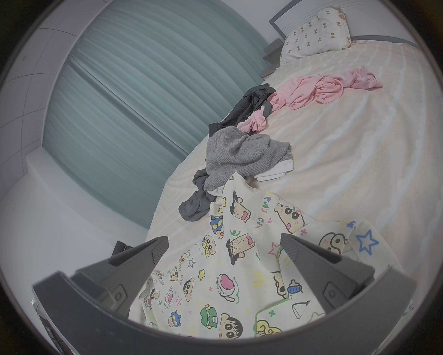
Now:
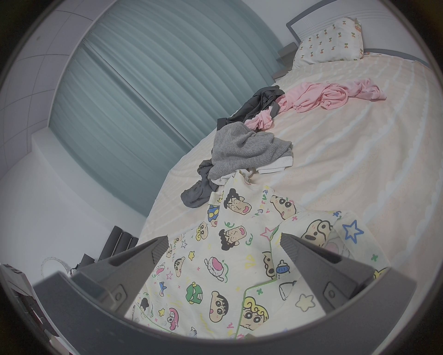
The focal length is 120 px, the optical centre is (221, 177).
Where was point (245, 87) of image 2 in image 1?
[235, 88]
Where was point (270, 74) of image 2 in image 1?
[258, 73]
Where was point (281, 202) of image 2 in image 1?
[287, 211]
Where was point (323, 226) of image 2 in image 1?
[337, 240]
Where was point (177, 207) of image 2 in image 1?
[176, 221]
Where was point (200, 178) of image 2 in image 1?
[196, 189]
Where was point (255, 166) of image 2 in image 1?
[253, 174]
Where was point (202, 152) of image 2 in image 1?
[197, 160]
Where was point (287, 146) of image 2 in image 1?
[285, 149]
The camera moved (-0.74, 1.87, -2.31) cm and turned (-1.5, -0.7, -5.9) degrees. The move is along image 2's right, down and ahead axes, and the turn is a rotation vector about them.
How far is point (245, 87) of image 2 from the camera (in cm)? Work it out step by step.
In image 1: (235, 88)
Lens distortion: too large to triangulate
Depth by eye ≈ 114.3 cm
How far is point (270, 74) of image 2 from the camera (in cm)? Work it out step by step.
In image 1: (258, 73)
Lens distortion: too large to triangulate
Depth by eye ≈ 111.2 cm
